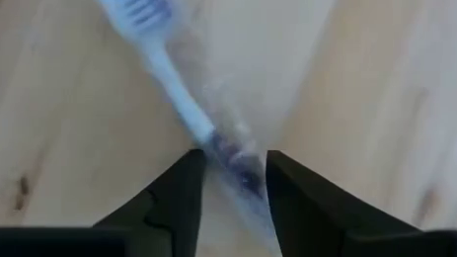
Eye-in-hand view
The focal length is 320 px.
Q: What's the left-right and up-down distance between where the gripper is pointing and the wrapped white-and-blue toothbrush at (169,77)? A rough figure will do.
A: left by 2 centimeters, up by 3 centimeters
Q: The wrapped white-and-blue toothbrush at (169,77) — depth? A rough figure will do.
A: 10 centimeters
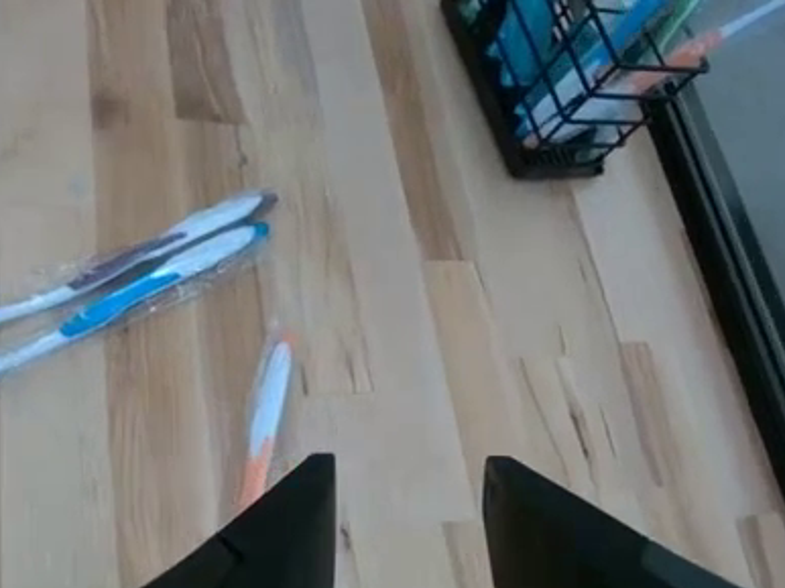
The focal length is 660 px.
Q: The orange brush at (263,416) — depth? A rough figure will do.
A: 32 centimeters
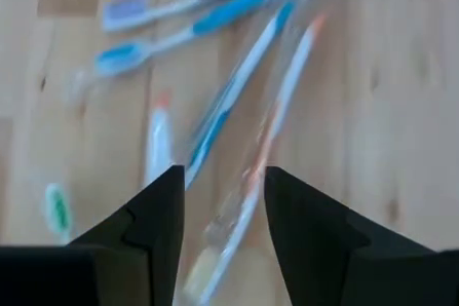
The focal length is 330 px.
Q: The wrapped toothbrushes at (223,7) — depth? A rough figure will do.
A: 21 centimeters
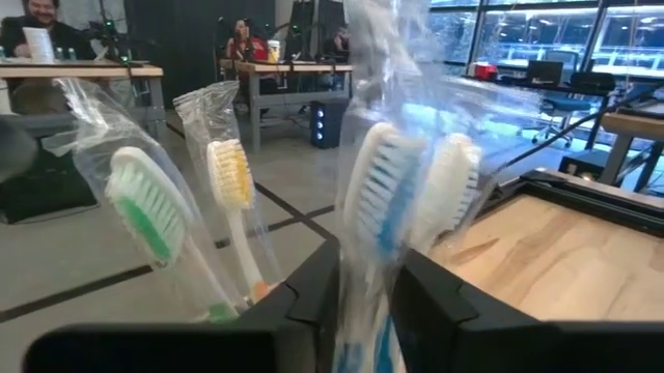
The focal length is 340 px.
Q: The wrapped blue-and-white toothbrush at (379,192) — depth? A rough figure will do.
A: 9 centimeters
